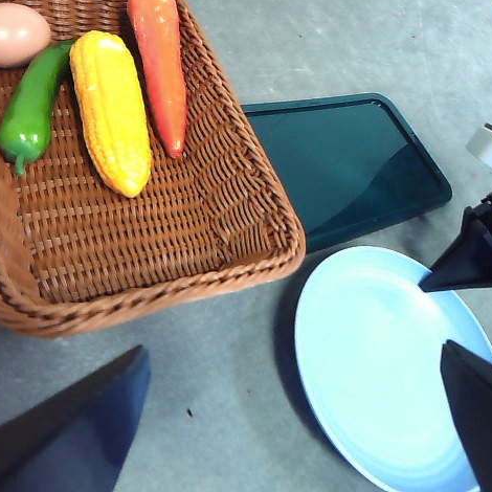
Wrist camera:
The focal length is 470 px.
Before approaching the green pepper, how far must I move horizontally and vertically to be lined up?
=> Left by 182 mm; up by 41 mm.
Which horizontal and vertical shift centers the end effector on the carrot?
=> Left by 110 mm; up by 72 mm.
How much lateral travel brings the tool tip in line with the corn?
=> Left by 130 mm.
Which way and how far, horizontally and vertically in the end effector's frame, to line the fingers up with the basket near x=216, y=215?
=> Left by 64 mm; down by 40 mm.
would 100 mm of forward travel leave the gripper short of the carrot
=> Yes.
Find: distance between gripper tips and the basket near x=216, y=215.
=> 263 mm.
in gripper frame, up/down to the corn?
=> Up by 40 mm.
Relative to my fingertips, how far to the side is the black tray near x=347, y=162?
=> Right by 52 mm.
